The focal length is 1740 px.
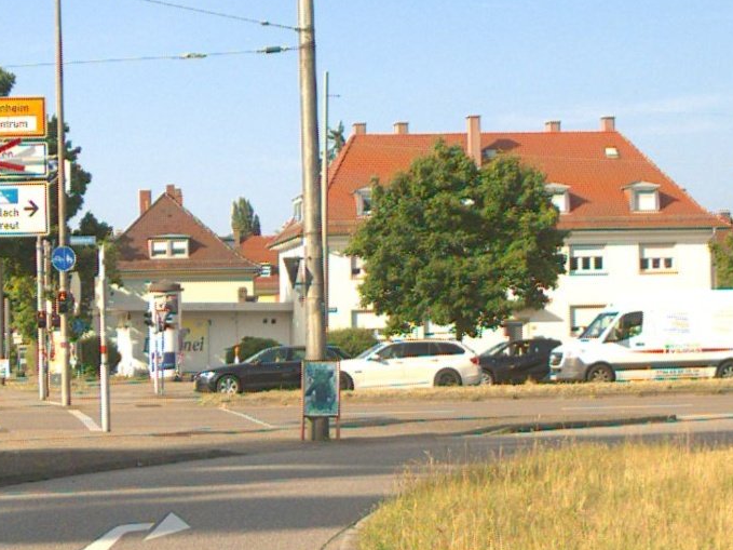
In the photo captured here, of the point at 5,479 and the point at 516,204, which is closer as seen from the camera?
the point at 5,479

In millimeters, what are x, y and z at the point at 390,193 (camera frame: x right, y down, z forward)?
(948, -3136, 71948)

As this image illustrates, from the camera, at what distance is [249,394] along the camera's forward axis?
42192mm

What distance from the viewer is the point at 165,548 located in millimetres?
13894

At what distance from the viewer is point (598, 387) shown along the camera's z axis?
4320 cm

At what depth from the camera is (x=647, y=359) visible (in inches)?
1922

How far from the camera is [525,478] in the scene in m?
16.8

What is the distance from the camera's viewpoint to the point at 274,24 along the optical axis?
91.9ft

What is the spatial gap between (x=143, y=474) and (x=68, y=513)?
460 cm

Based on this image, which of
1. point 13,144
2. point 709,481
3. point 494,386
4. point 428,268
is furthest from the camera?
point 428,268

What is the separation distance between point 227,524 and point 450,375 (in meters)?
32.1

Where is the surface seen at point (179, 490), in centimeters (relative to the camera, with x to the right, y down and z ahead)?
(-207, 227, 1926)

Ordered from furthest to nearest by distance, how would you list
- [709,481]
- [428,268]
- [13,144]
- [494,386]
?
[428,268], [494,386], [13,144], [709,481]

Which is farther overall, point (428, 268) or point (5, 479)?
point (428, 268)

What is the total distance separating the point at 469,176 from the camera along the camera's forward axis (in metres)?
71.8

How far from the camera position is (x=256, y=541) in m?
14.4

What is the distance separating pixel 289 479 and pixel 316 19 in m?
10.5

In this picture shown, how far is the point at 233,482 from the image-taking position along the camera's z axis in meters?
20.3

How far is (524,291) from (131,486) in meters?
53.5

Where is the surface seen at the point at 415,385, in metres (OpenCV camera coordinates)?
(1.21, 2.62, 43.83)

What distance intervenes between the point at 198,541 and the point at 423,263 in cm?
5718

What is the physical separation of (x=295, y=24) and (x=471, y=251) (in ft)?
141

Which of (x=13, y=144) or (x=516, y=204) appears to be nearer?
(x=13, y=144)
